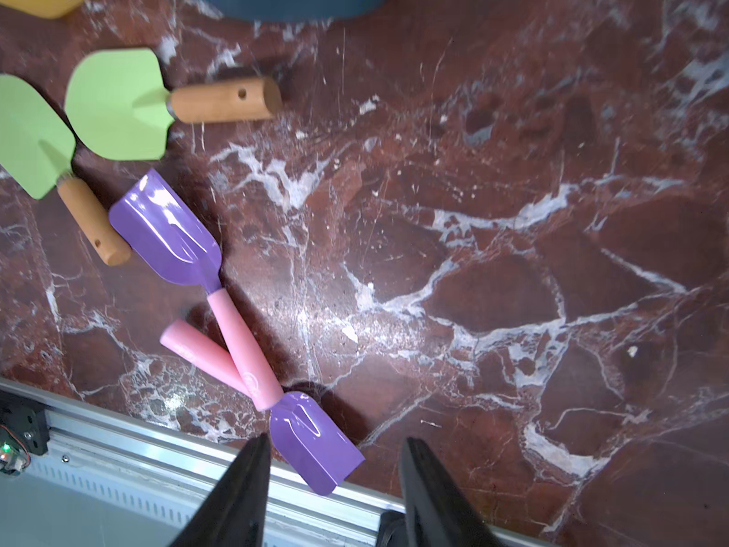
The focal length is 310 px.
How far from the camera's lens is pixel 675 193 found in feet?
0.683

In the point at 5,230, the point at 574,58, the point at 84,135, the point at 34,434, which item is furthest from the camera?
the point at 34,434

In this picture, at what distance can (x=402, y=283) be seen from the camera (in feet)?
0.795

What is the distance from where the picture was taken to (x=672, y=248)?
0.216m

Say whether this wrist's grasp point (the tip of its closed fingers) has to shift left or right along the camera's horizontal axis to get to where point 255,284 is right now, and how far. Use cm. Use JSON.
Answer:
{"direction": "left", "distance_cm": 8.6}

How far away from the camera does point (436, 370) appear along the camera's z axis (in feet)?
0.846

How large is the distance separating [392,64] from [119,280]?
11.66 inches

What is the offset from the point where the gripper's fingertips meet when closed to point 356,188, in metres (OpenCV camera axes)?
(0.003, -0.110, 0.133)

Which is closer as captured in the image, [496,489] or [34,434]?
[496,489]

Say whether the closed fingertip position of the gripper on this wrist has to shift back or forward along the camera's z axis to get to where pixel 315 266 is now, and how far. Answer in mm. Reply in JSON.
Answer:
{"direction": "forward", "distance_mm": 153}

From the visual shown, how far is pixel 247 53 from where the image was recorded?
0.212 metres

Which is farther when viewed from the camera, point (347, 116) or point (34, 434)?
point (34, 434)

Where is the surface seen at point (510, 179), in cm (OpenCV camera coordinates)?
(9.6, -5.8, 21.6)

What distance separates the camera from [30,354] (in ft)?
1.039

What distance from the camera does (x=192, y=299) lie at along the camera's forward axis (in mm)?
270

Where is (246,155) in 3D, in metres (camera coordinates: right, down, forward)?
(-0.093, -0.086, 0.231)

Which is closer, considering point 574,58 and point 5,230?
point 574,58

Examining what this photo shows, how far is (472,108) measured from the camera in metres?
0.207

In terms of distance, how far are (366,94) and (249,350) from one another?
0.204m

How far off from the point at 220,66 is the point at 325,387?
0.835ft

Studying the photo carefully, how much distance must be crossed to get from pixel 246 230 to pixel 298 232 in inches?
1.78

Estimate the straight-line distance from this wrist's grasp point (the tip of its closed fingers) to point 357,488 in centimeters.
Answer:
25.2

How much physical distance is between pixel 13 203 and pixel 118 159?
0.489 feet

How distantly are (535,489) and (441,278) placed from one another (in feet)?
0.626

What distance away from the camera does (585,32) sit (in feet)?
0.629

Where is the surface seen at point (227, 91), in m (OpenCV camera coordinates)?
(-0.089, -0.110, 0.191)

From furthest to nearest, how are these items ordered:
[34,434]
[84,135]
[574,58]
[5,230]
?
[34,434] → [5,230] → [84,135] → [574,58]
